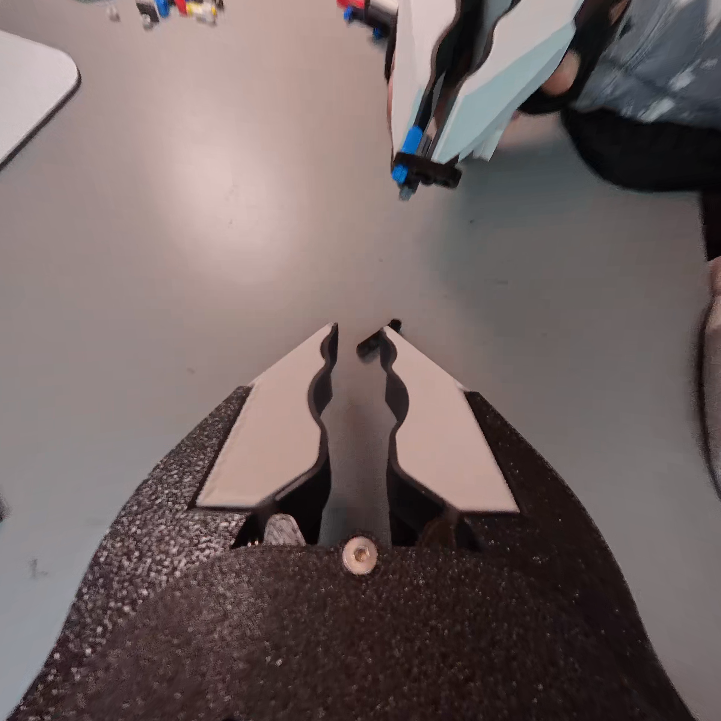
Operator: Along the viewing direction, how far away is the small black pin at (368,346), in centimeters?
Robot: 17.9
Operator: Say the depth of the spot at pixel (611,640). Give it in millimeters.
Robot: 46
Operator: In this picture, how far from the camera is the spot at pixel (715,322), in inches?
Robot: 7.8
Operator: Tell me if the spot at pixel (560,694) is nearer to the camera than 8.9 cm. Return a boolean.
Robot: True
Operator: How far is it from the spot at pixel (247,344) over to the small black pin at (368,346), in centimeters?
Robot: 7.0
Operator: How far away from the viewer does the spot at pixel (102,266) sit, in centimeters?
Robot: 17.9
